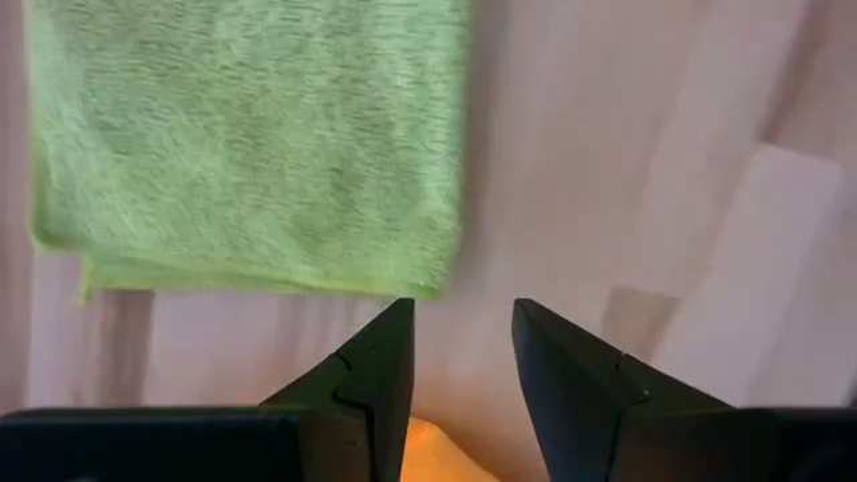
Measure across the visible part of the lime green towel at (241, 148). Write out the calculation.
Physical span ≈ 15.3 cm
Opposite edges: (32, 148), (461, 148)
Span in the image = 461 - 32 = 429 px
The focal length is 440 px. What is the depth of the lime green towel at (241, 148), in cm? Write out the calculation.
Depth = focal length * physical span / span in the image = 440 * 15.3 / 429 = 15.7 cm
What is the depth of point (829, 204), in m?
0.179
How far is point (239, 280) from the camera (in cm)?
16.8
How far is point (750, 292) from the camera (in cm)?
18.6
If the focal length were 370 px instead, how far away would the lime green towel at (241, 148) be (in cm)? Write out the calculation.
Depth = focal length * physical span / span in the image = 370 * 15.3 / 429 = 13.2 cm
